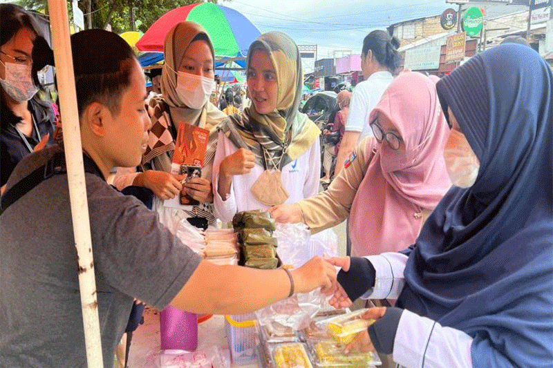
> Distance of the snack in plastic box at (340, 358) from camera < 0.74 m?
No
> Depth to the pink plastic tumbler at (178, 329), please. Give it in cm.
164.0 cm
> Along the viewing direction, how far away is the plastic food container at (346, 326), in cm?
144.4 cm
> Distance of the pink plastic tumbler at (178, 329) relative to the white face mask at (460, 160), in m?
0.924 m
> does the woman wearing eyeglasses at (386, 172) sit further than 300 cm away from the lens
No
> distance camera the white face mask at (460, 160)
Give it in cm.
146.5 cm
